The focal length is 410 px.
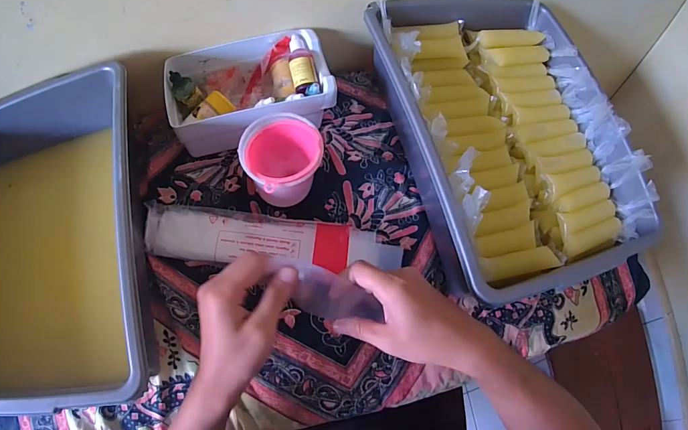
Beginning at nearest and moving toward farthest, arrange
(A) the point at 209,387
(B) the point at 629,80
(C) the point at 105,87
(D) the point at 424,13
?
(A) the point at 209,387 < (C) the point at 105,87 < (D) the point at 424,13 < (B) the point at 629,80

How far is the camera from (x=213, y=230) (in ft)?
1.467

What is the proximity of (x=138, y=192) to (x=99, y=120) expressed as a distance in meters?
0.109

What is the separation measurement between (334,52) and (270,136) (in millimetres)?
197

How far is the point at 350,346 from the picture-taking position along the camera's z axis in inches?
17.35

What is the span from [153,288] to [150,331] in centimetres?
5.1

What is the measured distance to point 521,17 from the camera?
0.542m

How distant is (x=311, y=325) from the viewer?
0.447m

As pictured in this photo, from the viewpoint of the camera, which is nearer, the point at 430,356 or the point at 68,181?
the point at 430,356

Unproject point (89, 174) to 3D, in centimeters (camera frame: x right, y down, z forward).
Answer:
(-32.8, -5.6, 46.0)

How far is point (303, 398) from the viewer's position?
1.347ft

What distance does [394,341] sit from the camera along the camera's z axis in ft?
1.081

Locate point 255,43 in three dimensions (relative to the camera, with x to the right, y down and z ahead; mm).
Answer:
(-106, -218, 480)

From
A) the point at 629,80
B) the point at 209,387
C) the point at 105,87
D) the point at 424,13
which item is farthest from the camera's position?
the point at 629,80

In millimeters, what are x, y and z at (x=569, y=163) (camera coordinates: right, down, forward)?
(300, -69, 481)

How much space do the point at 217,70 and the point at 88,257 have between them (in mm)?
294

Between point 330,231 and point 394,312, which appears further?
point 330,231

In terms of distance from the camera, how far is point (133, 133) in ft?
1.593

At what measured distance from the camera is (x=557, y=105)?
0.522 m

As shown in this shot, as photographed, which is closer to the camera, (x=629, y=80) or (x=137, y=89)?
(x=137, y=89)

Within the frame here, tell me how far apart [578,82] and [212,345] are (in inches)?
21.93

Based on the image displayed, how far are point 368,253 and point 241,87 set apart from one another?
0.284m

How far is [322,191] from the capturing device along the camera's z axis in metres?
0.509
